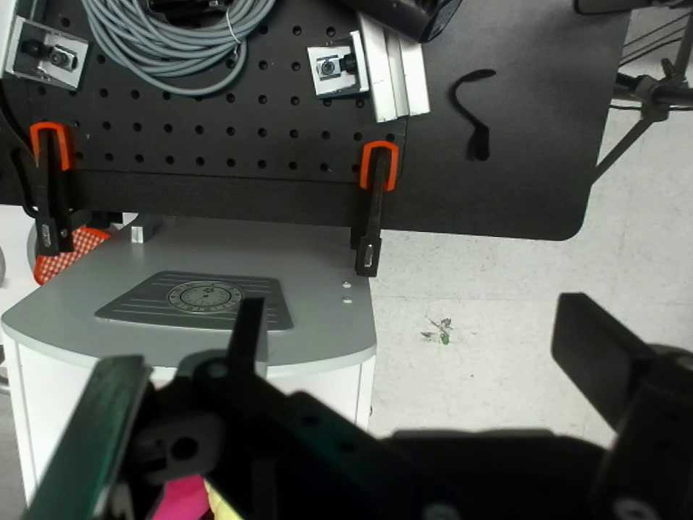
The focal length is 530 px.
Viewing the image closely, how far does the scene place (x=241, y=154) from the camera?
16.76 inches

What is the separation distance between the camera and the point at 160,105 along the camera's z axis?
413 mm

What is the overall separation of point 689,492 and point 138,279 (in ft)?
1.32

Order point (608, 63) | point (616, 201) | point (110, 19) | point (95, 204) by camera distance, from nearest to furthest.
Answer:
point (110, 19) < point (608, 63) < point (95, 204) < point (616, 201)

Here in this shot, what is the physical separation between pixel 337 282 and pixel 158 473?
331 millimetres

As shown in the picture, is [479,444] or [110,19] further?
[110,19]

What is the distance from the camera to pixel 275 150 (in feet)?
1.39

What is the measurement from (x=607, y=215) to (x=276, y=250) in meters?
0.93

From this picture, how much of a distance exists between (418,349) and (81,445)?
123.1cm

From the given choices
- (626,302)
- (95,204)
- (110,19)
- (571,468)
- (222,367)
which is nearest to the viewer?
(571,468)

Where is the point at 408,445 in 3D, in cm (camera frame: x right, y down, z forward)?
(1.0, 3.1, 9.0)

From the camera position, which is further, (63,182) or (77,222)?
(77,222)

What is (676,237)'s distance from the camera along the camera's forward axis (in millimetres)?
1199

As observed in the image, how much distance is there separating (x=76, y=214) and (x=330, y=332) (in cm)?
26.4

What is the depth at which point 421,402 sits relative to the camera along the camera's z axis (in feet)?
4.39

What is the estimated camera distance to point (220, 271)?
0.44m

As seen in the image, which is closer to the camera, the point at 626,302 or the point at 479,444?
the point at 479,444

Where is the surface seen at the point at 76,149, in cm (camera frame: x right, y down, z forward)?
(-22.3, -9.1, 42.5)

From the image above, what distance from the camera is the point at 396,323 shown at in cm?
126.0

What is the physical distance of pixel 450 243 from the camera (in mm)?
1196

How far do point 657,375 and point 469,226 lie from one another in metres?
0.35

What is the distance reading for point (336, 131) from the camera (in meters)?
0.42

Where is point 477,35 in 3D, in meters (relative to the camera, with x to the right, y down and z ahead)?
(0.099, -0.171, 0.410)
